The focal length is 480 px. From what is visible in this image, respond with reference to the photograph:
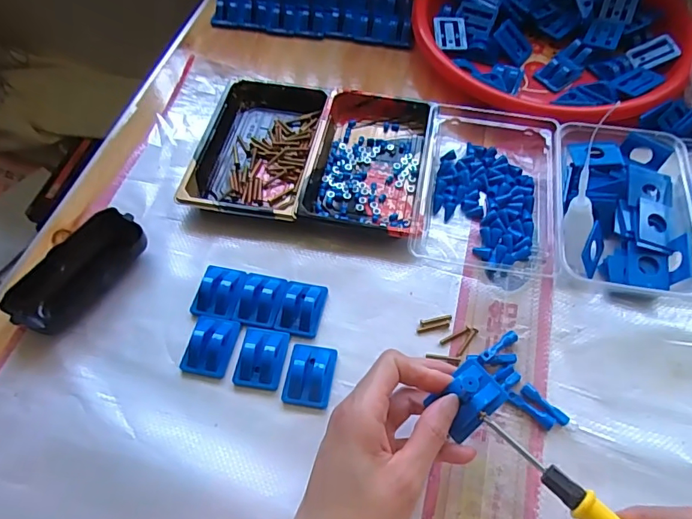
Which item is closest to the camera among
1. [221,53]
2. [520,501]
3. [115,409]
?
[520,501]

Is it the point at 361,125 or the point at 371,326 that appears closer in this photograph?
the point at 371,326

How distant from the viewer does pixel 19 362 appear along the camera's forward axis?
0.384m

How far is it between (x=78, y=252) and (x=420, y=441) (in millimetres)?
324

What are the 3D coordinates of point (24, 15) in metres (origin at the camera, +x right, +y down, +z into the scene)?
(-0.750, -0.570, 1.174)

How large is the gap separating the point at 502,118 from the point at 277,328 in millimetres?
296

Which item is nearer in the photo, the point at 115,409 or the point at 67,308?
the point at 115,409

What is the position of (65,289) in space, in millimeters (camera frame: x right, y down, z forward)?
(-230, 25, 410)

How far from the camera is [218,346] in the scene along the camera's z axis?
0.365 metres

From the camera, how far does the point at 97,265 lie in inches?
16.35

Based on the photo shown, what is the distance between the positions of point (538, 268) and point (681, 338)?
11.9 cm

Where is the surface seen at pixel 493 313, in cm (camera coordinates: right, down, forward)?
(12.0, 4.4, 38.0)

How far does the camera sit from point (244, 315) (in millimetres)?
386

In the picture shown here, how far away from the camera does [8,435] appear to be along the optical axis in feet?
1.161

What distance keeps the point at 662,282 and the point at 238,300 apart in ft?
1.119

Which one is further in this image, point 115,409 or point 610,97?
point 610,97

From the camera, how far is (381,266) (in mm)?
405

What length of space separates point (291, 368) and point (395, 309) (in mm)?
93

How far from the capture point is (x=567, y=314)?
0.374 m

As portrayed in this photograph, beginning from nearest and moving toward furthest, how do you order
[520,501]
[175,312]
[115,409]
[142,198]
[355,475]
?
[355,475]
[520,501]
[115,409]
[175,312]
[142,198]

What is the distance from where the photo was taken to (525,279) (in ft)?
1.291

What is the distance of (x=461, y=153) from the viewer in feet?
1.526

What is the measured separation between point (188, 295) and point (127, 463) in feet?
0.420
